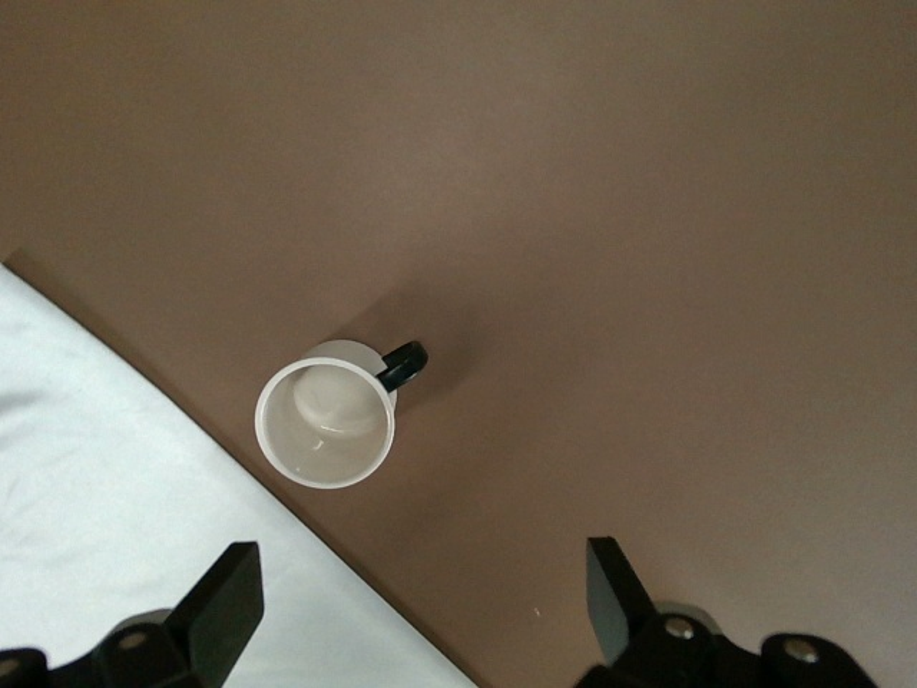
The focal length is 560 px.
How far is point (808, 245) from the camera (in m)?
0.456
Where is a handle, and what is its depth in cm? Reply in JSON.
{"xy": [406, 361], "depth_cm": 40.8}
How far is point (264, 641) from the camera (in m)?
0.510
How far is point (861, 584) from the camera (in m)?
0.534
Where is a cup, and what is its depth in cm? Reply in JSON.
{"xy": [325, 409], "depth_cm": 46.8}
